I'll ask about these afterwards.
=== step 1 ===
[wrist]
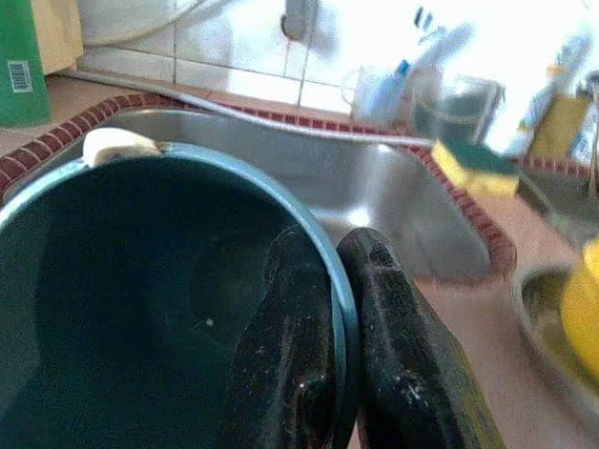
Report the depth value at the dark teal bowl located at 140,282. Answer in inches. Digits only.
4.3
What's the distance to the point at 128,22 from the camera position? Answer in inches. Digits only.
20.5
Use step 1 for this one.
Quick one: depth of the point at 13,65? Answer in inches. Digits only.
12.7
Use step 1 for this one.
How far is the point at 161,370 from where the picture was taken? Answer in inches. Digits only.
4.3
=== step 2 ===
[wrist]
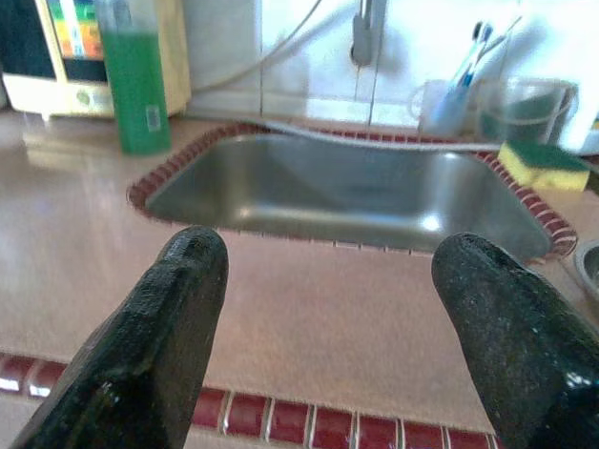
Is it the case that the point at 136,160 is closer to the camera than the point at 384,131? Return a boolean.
true
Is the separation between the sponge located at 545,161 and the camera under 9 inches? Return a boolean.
false
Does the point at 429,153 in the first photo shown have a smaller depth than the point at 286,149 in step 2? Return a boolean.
true
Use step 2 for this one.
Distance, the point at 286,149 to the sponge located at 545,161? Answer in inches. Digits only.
13.7
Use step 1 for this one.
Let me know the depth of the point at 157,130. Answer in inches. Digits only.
19.5
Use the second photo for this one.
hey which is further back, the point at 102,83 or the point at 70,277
point at 102,83
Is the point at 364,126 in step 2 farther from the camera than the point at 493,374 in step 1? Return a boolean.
true
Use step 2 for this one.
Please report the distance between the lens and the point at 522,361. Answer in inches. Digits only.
2.6
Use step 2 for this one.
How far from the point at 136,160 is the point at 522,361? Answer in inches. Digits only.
17.8
